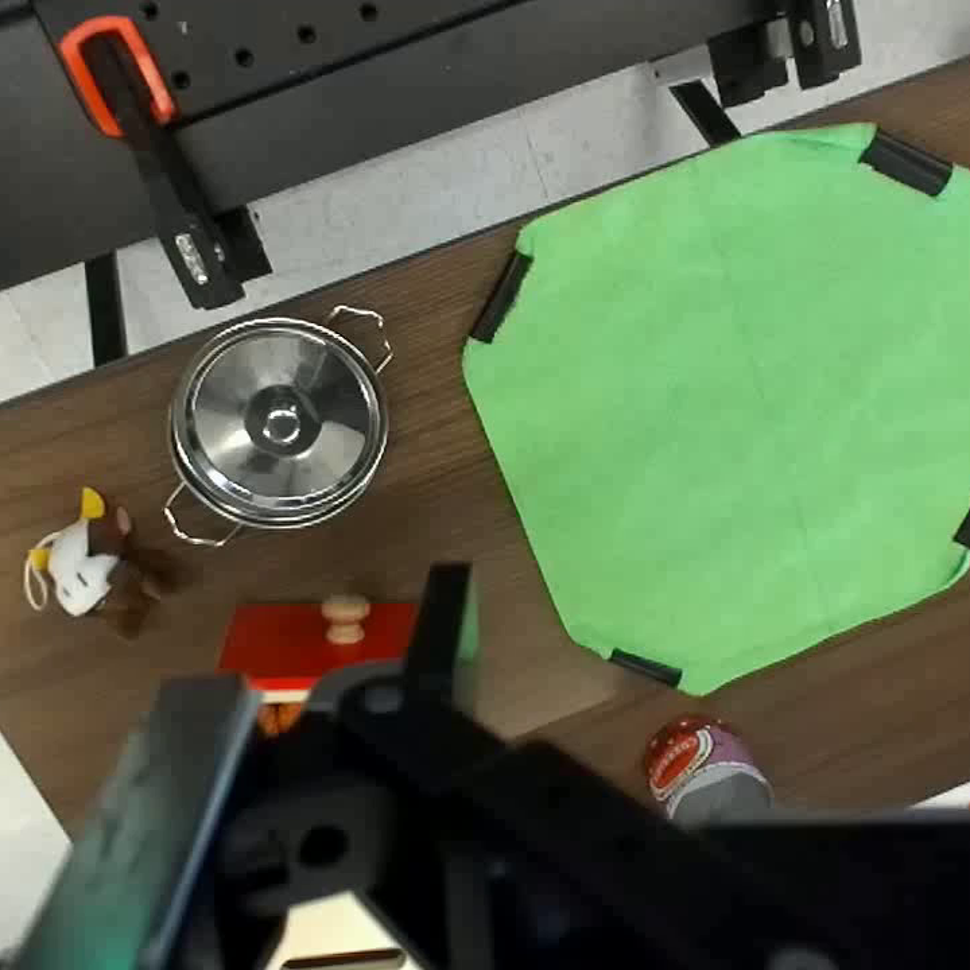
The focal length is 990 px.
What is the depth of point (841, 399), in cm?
55.6
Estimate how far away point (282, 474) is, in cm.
48.1
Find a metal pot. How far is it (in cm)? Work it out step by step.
Position in the image: (278, 422)
Edges: (170, 418), (386, 434)
Size in the image = √((386 - 170)² + (434 - 418)²) = 217 px
Actual size ≈ 10.0 cm
Depth = focal length · actual size / size in the image = 990 · 10.0 / 217 = 45.6 cm
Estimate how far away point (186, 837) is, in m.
0.090
